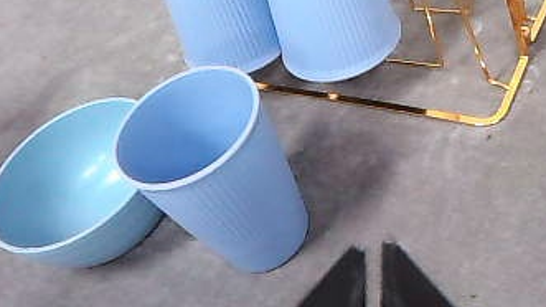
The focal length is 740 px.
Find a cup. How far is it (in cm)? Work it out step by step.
Position in the image: (197, 146)
Opposite edges: (149, 92), (305, 235)
Apparent size = √((305 - 149)² + (235 - 92)²) = 212 px
Actual size ≈ 12.2 cm
Depth = focal length · actual size / apparent size = 740 · 12.2 / 212 = 42.6 cm
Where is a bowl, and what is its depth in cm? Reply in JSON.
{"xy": [65, 207], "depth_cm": 50.7}
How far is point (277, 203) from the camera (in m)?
0.406
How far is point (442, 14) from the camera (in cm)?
54.9
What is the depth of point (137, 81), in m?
0.613
